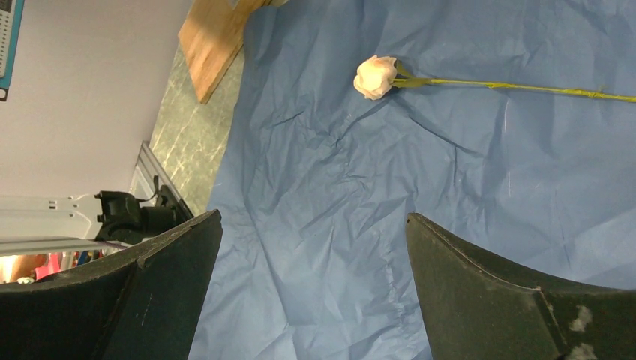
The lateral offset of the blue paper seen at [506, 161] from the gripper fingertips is 15.9 centimeters right.
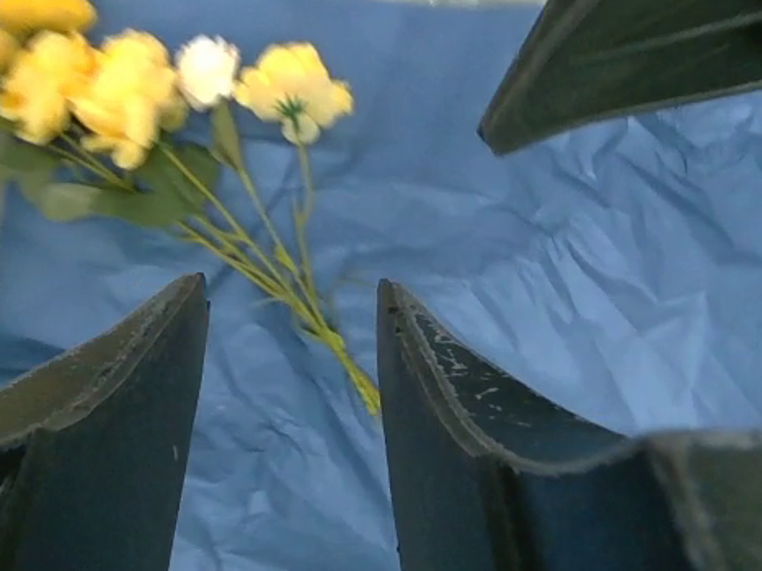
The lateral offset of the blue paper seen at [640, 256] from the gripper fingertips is 20.5 centimeters right.
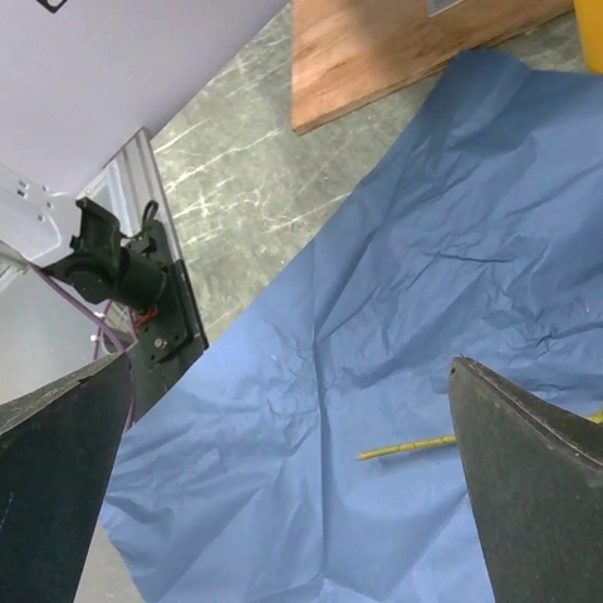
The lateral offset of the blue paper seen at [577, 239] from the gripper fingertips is 19.2 centimeters right.
